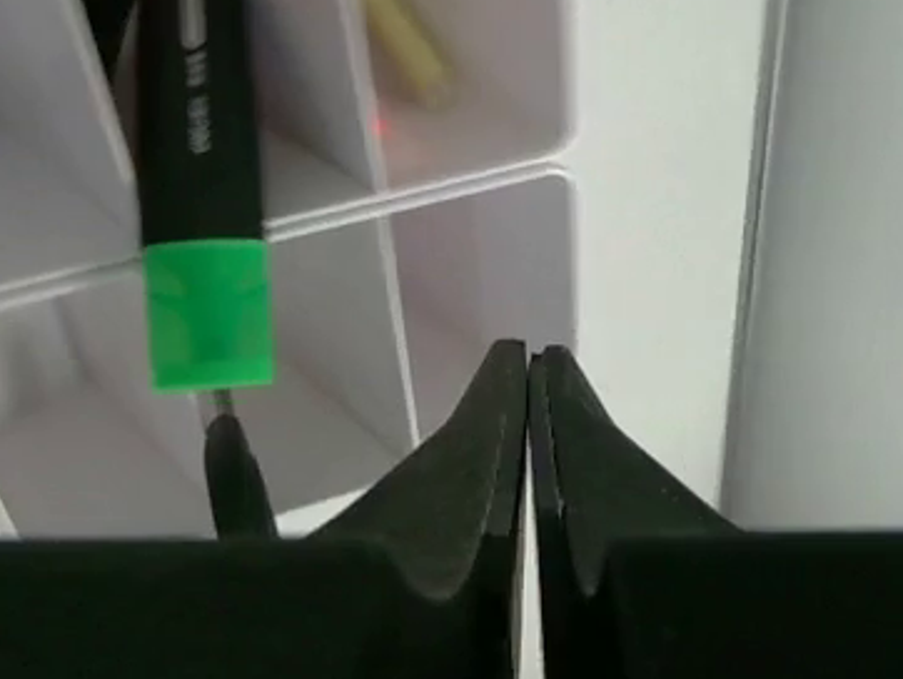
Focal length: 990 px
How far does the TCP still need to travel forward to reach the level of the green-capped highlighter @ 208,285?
About 1.8 inches, forward only.

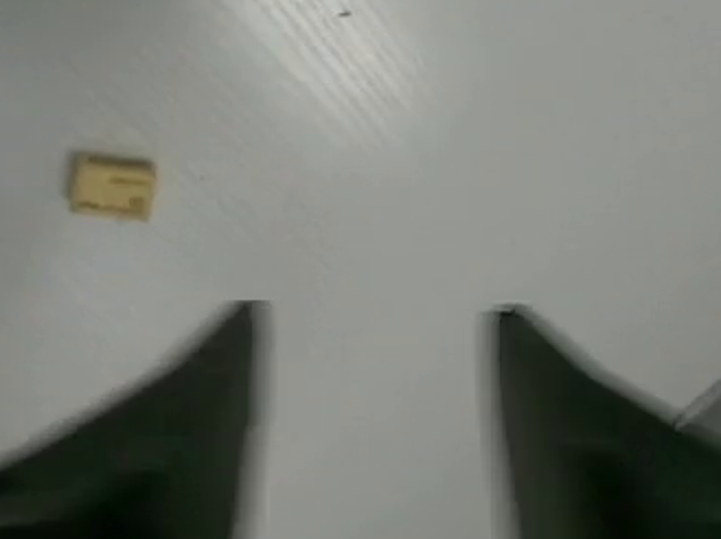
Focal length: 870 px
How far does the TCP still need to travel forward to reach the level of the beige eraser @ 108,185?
About 6.0 inches, forward only.

